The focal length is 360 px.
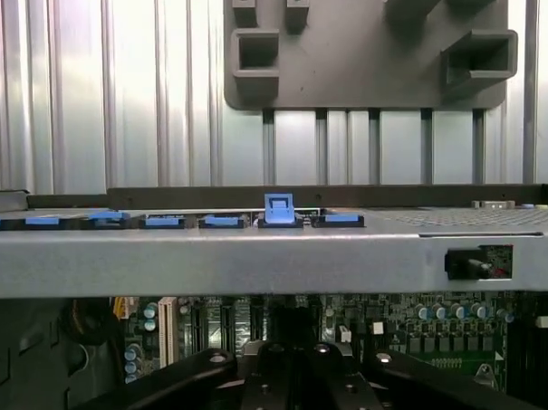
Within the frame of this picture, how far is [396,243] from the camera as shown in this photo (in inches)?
3.93

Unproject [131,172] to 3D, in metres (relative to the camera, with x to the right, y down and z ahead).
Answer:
(-0.106, -0.024, 0.264)

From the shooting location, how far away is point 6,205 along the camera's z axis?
234 millimetres

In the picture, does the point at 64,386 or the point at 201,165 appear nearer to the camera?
the point at 64,386

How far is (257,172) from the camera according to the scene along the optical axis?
0.27 metres

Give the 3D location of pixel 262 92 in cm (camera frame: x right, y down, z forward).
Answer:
(-0.8, -7.9, 25.0)

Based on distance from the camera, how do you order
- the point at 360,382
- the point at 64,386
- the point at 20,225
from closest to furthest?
1. the point at 360,382
2. the point at 20,225
3. the point at 64,386

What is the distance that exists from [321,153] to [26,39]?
0.763 feet

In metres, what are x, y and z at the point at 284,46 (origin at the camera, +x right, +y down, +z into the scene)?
(0.008, -0.115, 0.259)

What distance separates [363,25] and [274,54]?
0.239 ft

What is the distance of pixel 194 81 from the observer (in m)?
0.26

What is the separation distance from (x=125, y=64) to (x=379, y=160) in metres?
0.20

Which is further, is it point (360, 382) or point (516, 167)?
point (516, 167)

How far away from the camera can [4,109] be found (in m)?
0.26

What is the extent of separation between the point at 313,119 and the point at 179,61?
0.11 metres

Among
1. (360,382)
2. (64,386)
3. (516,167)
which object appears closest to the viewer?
(360,382)

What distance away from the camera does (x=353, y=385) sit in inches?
3.35

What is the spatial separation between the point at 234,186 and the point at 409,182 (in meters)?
0.13

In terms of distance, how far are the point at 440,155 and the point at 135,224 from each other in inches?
9.16

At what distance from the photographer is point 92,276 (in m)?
0.10

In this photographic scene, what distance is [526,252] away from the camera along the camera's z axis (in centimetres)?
10.1

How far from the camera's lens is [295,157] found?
267mm

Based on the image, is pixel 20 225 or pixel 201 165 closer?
pixel 20 225
